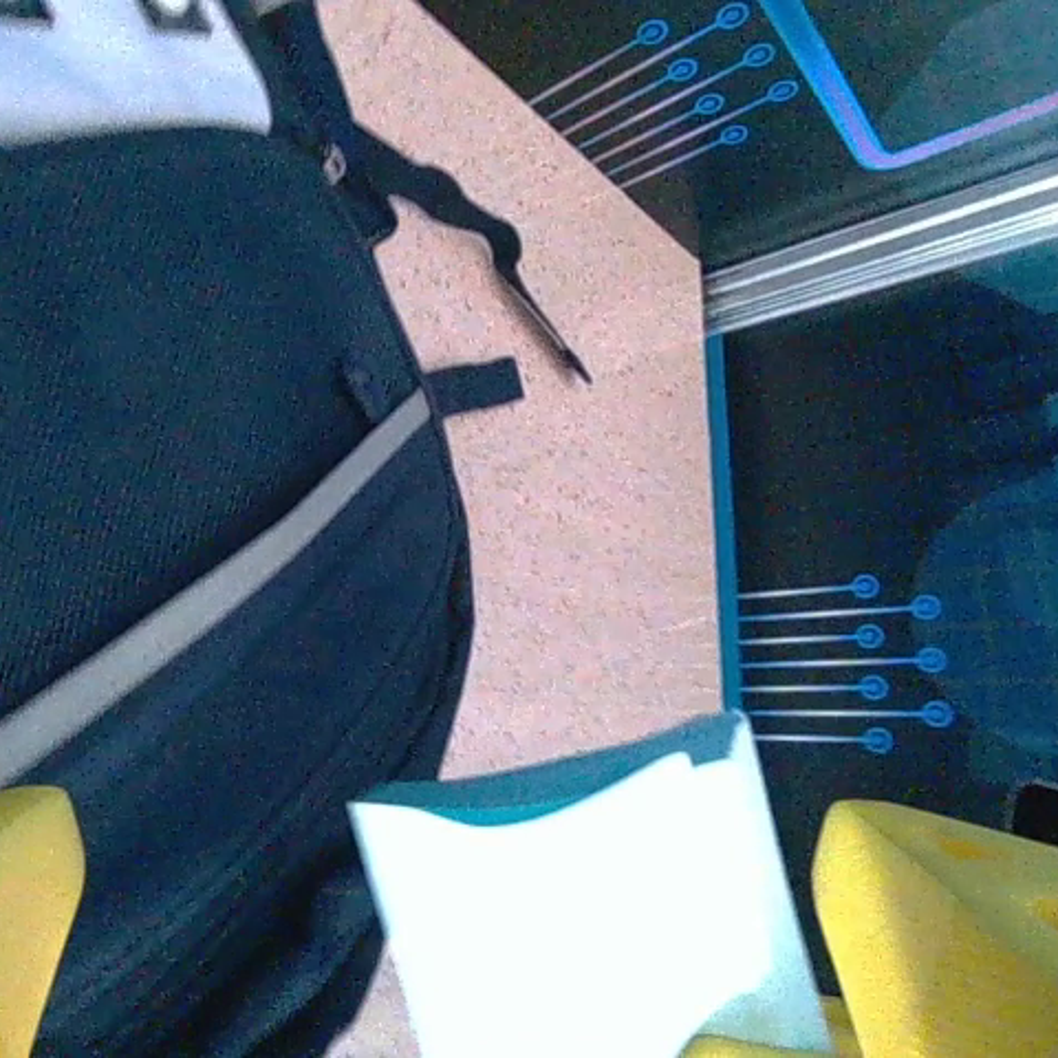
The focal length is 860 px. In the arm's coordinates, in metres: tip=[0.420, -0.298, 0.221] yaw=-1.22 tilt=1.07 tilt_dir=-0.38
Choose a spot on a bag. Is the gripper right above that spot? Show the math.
Bag: at (98, 512)
Where the gripper would land: (8, 795)
Error right in the picture: about 0.014 m
Error up in the picture: about 0.058 m
Picture right, in the arm's axes = (cos(yaw), sin(yaw)) = (cos(-1.22), sin(-1.22)) = (0.344, -0.939)
Picture up, in the arm's axes = (-sin(yaw), cos(yaw)) = (0.939, 0.344)
Move = error right * picture right + error up * picture up = 0.014 * (0.344, -0.939) + 0.058 * (0.939, 0.344) = (0.059, 0.007) m
Target = tip + move = (0.420, -0.298) + (0.059, 0.007) = (0.479, -0.291) m
Length of the move = sqrt(0.059^2 + 0.007^2) = 0.059 m
Lined up (within 0.02 m)? 0.059 >= 0.02, so no
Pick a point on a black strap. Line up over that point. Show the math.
Black strap: at (422, 186)
Where the gripper would land: (8, 795)
Error right in the picture: about 0.195 m
Error up in the picture: about 0.268 m
Picture right, in the arm's axes = (cos(yaw), sin(yaw)) = (cos(-1.22), sin(-1.22)) = (0.344, -0.939)
Picture up, in the arm's axes = (-sin(yaw), cos(yaw)) = (0.939, 0.344)
Move = error right * picture right + error up * picture up = 0.195 * (0.344, -0.939) + 0.268 * (0.939, 0.344) = (0.319, -0.091) m
Target = tip + move = (0.420, -0.298) + (0.319, -0.091) = (0.739, -0.389) m
Length of the move = sqrt(0.319^2 + (-0.091)^2) = 0.332 m
Lined up before moving (within 0.02 m)? 0.332 >= 0.02, so no
